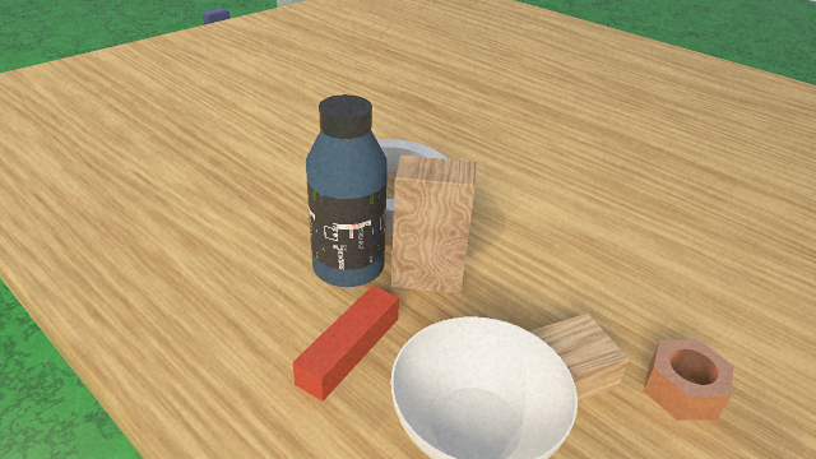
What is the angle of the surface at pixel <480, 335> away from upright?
Roughly 22 deg
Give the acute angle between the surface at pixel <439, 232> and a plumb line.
Roughly 0 deg
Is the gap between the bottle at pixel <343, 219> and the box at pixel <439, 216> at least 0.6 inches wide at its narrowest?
No
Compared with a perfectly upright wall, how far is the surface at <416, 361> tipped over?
Roughly 27 deg
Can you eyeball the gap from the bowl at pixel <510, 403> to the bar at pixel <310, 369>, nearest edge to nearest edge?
Roughly 1.3 inches
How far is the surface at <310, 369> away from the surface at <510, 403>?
Roughly 4.2 inches
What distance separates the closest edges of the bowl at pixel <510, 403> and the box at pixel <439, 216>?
Roughly 2.1 inches
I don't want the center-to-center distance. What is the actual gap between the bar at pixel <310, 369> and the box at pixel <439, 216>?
Roughly 0.8 inches
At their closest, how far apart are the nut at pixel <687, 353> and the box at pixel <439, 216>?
Roughly 4.7 inches
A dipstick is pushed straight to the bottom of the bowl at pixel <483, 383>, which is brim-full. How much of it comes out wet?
Roughly 1.3 inches
